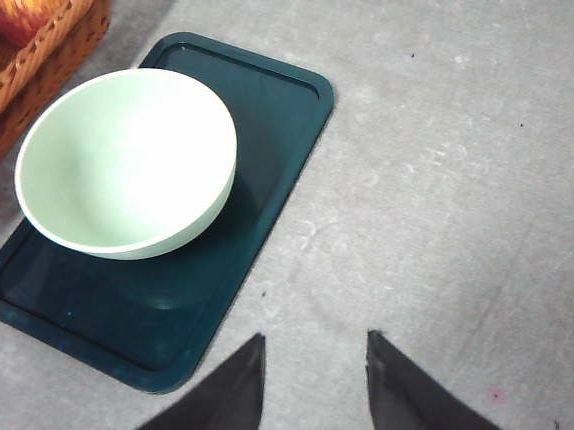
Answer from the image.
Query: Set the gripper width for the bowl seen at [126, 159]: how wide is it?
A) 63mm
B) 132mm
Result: B
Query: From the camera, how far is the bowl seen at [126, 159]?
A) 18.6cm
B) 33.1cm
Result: B
